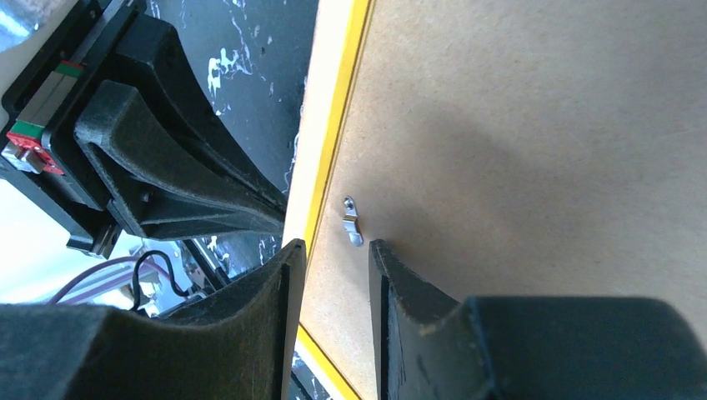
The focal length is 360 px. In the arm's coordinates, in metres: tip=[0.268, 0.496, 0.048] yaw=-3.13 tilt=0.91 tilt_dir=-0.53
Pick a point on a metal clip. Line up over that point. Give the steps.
Metal clip: pixel (352, 212)
Where the gripper would land: (357, 235)
Error right in the picture ≈ -0.004 m
Error up in the picture ≈ 0.009 m
Picture right, in the arm's axes = (cos(yaw), sin(yaw)) = (cos(-3.13), sin(-3.13)) = (-1.000, -0.012)
Picture up, in the arm's axes = (-sin(yaw), cos(yaw)) = (0.012, -1.000)
Move = error right * picture right + error up * picture up = -0.004 * (-1.000, -0.012) + 0.009 * (0.012, -1.000) = (0.004, -0.009) m
Target = tip + move = (0.268, 0.496) + (0.004, -0.009) = (0.272, 0.487) m
Length of the move = sqrt(0.004^2 + (-0.009)^2) = 0.010 m
Lined up already (within 0.02 m)? 0.010 < 0.02, so yes
